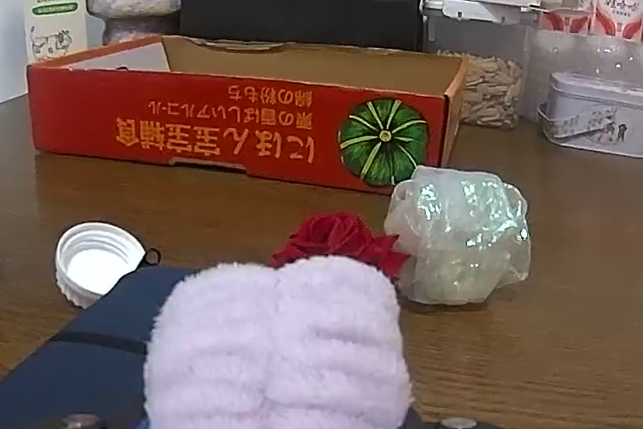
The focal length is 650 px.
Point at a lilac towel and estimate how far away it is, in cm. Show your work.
Location: (274, 398)
Edges: (145, 408), (403, 420)
Span in the image = √((403 − 145)² + (420 − 408)²) = 258 px
Real span ≈ 4.5 cm
Distance = focal length × real span ÷ span in the image = 650 × 4.5 ÷ 258 = 11.3 cm
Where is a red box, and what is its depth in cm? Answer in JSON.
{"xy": [243, 127], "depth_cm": 43.9}
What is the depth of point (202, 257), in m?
0.336
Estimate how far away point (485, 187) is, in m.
0.274
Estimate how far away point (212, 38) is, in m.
0.669
